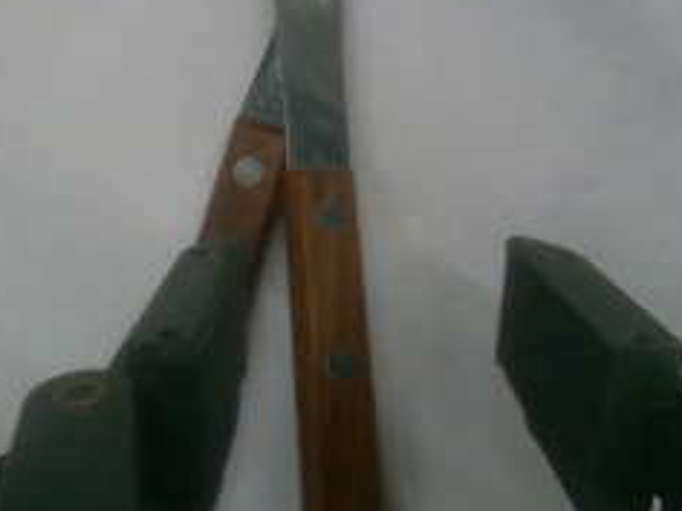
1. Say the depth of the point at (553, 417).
Maybe 8.4 centimeters.
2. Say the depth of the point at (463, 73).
Maybe 13.2 centimeters.
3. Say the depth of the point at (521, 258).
Maybe 9.3 centimeters.
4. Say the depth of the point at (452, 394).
Maybe 12.9 centimeters.
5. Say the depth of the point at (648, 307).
Maybe 12.7 centimeters.
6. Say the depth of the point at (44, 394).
Maybe 6.5 centimeters.
